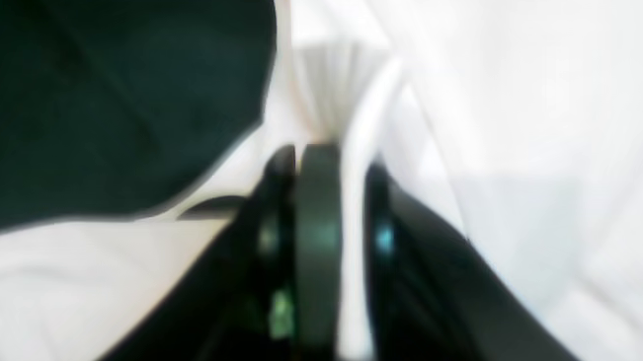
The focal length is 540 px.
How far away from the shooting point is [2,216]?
0.668 feet

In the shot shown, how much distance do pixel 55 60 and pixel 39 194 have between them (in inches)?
1.91

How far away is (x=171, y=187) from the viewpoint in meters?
0.191

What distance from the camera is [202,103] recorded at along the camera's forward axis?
0.606ft

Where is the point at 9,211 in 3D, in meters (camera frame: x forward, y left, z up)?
(0.203, 0.115, -0.012)

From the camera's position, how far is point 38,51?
19.0 centimetres

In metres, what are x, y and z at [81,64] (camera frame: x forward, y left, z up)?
(0.189, 0.081, 0.039)

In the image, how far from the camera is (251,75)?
0.181 meters

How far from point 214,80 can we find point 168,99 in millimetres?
18

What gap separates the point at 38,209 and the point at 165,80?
0.070m

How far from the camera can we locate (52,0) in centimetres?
18.6

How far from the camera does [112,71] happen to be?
0.188m

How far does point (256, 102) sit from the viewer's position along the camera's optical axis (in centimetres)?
18.2

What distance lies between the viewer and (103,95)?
18.9 centimetres

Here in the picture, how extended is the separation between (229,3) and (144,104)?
0.044m

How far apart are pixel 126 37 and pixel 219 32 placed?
32mm

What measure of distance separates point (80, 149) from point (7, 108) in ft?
0.096

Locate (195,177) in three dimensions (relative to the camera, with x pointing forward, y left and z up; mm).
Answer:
(190, 44, 1)
